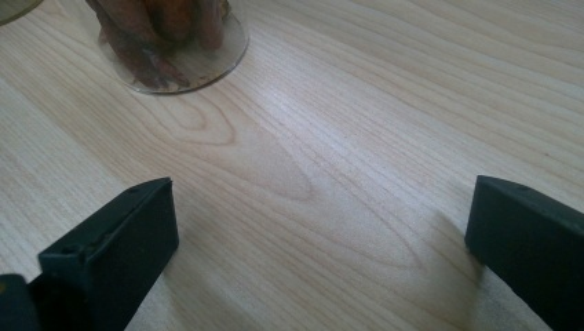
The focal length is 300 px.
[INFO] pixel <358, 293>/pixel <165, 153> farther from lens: Pixel <165, 153>.
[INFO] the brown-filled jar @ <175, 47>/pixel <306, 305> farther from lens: The brown-filled jar @ <175, 47>.
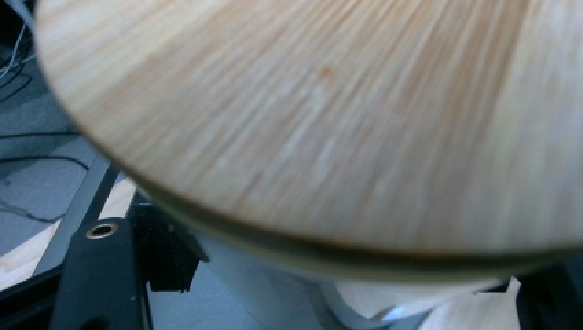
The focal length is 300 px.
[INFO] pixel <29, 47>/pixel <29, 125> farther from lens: Pixel <29, 47>.
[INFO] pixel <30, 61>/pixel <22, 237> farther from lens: Pixel <30, 61>.
